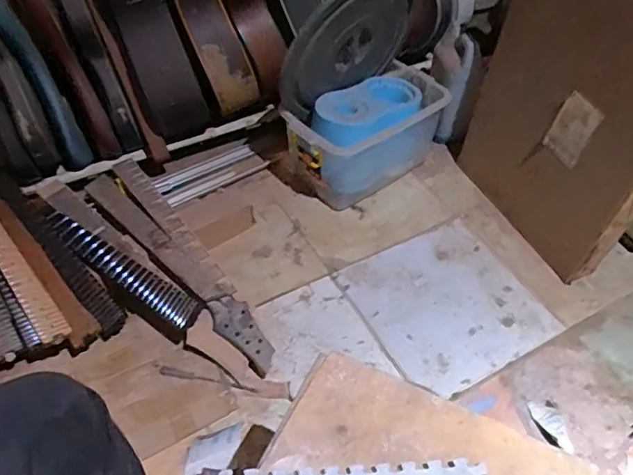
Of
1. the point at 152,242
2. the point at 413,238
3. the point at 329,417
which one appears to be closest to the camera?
the point at 329,417

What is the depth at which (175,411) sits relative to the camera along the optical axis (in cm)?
104.2

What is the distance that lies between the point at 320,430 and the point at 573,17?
950 millimetres

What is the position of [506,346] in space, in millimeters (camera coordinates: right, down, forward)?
(417, 239, 1146)

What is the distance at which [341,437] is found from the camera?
62.5 centimetres

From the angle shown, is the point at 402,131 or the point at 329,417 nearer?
the point at 329,417

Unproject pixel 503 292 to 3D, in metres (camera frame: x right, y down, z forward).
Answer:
(0.441, 0.130, 1.232)

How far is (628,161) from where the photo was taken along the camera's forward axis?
1020mm

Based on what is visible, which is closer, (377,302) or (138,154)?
(377,302)

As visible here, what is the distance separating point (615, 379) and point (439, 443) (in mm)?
692

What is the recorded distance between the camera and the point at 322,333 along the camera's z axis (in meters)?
1.162

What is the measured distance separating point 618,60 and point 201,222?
0.961 metres

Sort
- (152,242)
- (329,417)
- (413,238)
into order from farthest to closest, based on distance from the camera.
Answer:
(413,238)
(152,242)
(329,417)

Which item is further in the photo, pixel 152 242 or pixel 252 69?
pixel 252 69

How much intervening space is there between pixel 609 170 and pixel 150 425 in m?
1.056

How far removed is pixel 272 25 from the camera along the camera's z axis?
1420 millimetres

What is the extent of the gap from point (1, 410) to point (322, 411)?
34.8 cm

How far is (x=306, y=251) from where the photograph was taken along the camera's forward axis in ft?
4.345

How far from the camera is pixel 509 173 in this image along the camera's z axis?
1333mm

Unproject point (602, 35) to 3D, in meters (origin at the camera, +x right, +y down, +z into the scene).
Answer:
(0.553, -0.390, 1.013)

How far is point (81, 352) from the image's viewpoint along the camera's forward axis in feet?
3.583

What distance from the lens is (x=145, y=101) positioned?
1275 mm

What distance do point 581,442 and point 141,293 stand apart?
0.956 meters
